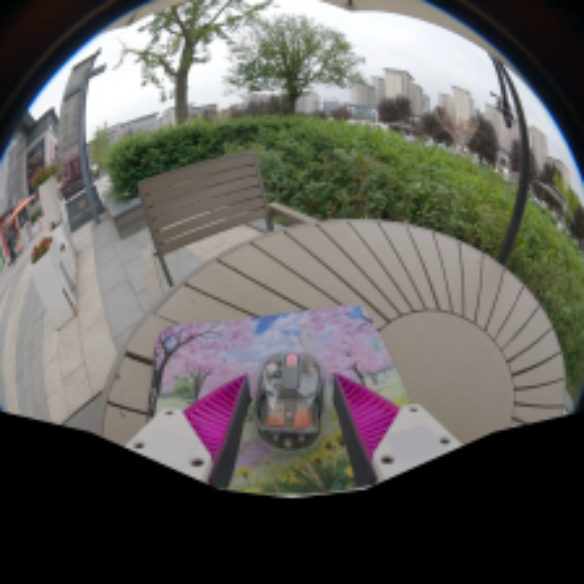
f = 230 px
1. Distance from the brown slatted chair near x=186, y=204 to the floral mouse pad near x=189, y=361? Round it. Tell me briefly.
Straight line: 28 in.
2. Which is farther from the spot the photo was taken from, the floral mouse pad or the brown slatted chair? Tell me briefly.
The brown slatted chair is the farther one.
